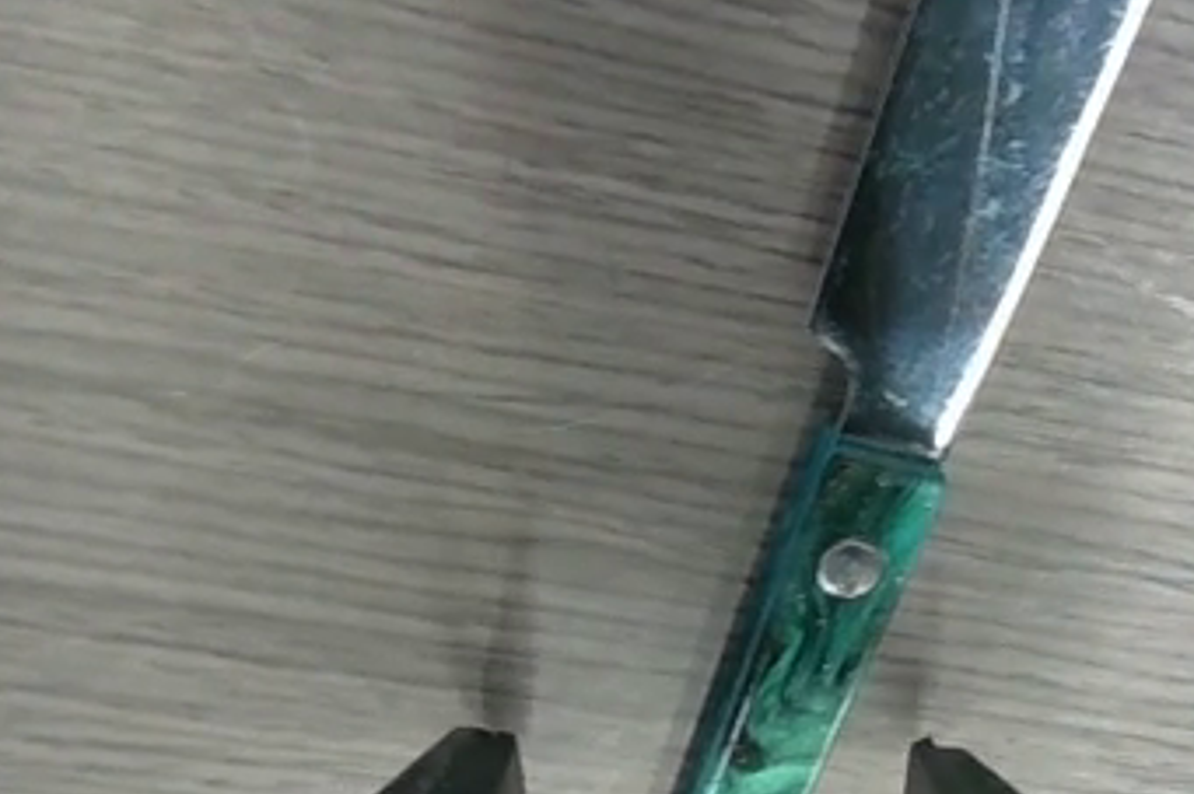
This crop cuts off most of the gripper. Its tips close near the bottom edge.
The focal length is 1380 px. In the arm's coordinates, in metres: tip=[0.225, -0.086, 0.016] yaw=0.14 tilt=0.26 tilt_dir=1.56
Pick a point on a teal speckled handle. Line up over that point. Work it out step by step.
Teal speckled handle: pixel (849, 536)
Spot straight below the gripper: (707, 764)
Gap right in the image ≈ 0.014 m
Gap up in the image ≈ 0.029 m
Image right, in the arm's axes = (cos(yaw), sin(yaw)) = (cos(0.14), sin(0.14)) = (0.990, 0.140)
Image up, in the arm's axes = (-sin(yaw), cos(yaw)) = (-0.140, 0.990)
Move = gap right · image right + gap up · image up = 0.014 · (0.990, 0.140) + 0.029 · (-0.140, 0.990) = (0.010, 0.031) m
Goal = tip + move = (0.225, -0.086) + (0.010, 0.031) = (0.235, -0.055) m
Length of the move = √(0.010² + 0.031²) = 0.033 m
Already lined up (within 0.02 m)? 0.033 ≥ 0.02, so no
